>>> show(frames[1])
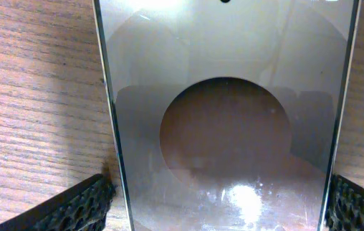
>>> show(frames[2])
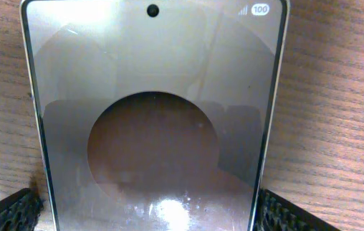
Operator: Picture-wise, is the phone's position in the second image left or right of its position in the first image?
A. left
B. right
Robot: A.
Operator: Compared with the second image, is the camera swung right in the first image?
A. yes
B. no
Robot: B.
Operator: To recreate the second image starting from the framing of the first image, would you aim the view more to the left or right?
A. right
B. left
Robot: A.
